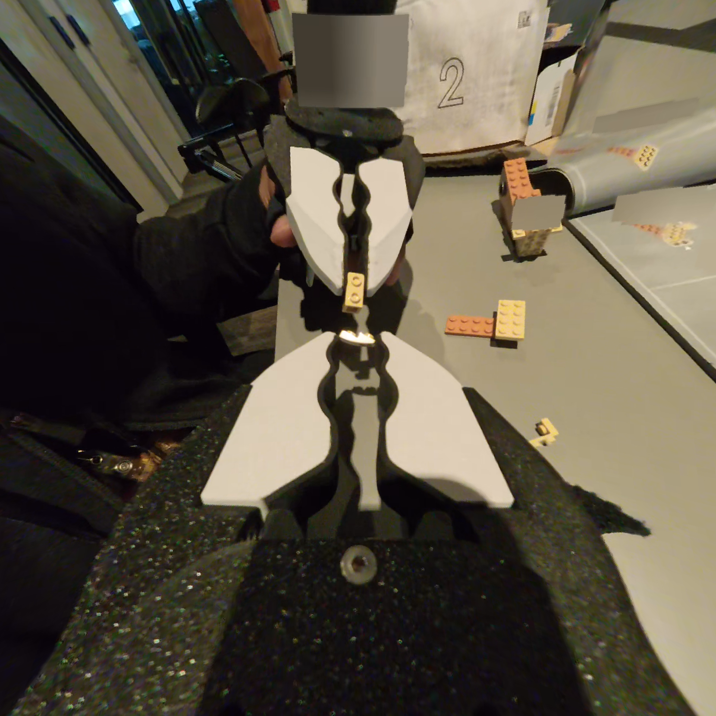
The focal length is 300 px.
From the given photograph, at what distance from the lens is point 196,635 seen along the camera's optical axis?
0.138 ft

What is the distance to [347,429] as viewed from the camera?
18.9 cm

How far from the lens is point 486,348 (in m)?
0.199

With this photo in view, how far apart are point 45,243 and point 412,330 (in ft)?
0.829

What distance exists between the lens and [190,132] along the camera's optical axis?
350.4 centimetres

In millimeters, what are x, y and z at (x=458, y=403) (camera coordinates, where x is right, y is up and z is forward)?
(30, -14, 89)

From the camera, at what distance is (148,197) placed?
2.626m

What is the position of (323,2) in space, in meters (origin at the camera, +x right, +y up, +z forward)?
(-0.017, 0.175, 0.148)

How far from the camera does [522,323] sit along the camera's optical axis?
18.9 centimetres

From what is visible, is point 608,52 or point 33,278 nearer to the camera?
point 33,278

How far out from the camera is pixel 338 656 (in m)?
0.041

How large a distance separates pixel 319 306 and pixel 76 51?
11.213ft

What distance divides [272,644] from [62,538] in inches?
7.42

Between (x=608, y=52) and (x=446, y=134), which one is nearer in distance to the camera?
(x=446, y=134)

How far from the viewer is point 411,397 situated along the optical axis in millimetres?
91

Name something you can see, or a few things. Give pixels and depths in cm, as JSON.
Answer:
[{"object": "brown-and-tan partial build", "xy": [516, 178], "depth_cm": 25.1}, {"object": "white paper bag", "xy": [465, 77], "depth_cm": 31.9}, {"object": "instruction booklet", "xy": [658, 240], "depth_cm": 21.3}, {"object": "brown plate", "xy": [470, 326], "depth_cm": 20.9}]

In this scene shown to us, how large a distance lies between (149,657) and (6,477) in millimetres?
182
